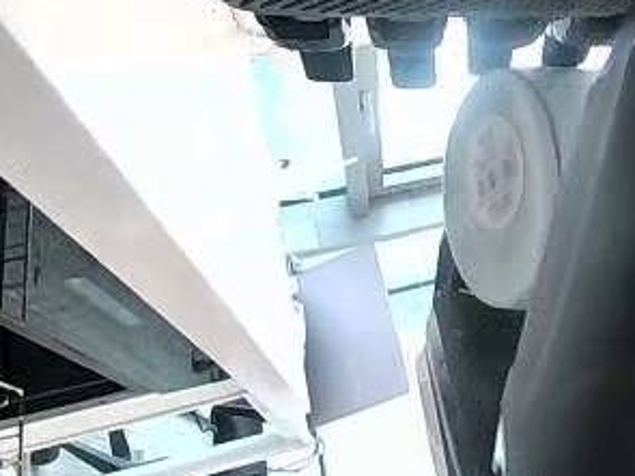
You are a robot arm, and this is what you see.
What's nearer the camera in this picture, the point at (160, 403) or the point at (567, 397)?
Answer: I'd say the point at (567, 397).
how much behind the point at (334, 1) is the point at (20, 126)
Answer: Just about 16.9 cm.
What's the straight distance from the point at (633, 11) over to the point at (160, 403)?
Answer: ~84.1 cm
